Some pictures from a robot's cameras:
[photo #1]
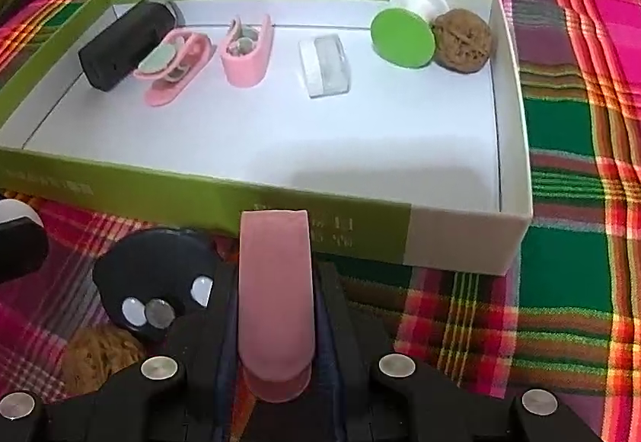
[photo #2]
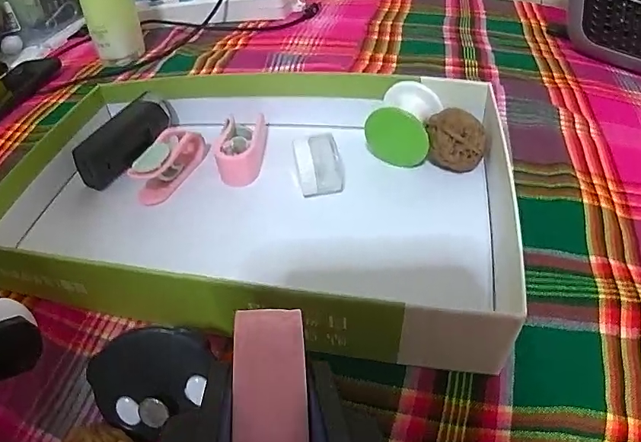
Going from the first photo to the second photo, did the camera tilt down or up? Up.
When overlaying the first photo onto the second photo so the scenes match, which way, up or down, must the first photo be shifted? Down.
